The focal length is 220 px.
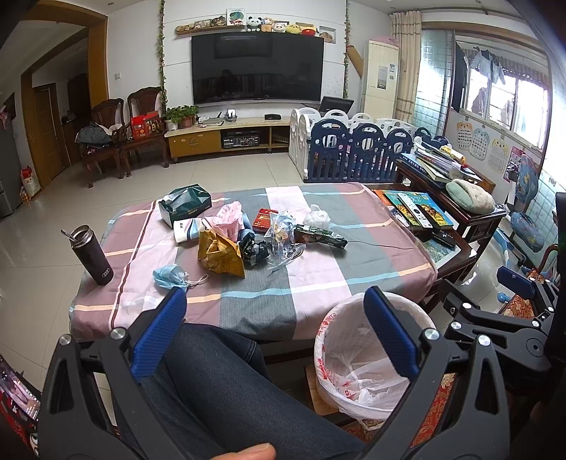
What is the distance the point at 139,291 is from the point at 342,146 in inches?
71.15

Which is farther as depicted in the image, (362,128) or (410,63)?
(410,63)

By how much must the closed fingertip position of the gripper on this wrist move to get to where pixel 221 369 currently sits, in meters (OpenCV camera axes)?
(-0.073, 0.165, 0.120)

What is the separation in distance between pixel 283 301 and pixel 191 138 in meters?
2.304

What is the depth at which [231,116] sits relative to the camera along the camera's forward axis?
7.700ft

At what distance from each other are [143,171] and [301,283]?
8.414 feet

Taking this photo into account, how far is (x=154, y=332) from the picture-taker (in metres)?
0.083

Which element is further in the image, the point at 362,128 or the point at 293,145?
the point at 293,145

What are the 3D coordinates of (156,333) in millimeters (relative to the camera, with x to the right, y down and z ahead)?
(-56, 51, 84)

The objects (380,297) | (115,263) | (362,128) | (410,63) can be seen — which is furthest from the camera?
(410,63)

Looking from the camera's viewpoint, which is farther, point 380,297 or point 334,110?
point 334,110

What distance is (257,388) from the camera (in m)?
0.238

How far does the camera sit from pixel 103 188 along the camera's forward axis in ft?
6.439

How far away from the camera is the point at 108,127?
2.067 meters

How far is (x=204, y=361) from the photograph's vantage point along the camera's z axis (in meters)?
0.256

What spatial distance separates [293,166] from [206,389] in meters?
2.217

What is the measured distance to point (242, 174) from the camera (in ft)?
6.788

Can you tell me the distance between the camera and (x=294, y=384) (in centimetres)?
62.5

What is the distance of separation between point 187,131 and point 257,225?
6.894 feet

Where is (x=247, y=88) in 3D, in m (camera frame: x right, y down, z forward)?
(-0.333, -1.737, 2.309)

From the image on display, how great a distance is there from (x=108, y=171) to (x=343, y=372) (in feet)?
10.902

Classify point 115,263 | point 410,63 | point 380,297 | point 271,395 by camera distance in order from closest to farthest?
point 380,297
point 271,395
point 115,263
point 410,63

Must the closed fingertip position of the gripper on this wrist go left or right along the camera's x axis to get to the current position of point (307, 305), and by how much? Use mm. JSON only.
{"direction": "right", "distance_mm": 69}

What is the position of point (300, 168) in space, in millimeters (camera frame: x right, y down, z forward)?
(257, -555, 2001)

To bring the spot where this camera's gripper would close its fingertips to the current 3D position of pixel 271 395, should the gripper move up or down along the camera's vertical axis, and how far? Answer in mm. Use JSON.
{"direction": "down", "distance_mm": 195}

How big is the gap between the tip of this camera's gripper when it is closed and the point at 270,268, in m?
0.381

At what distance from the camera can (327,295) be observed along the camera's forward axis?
0.443m
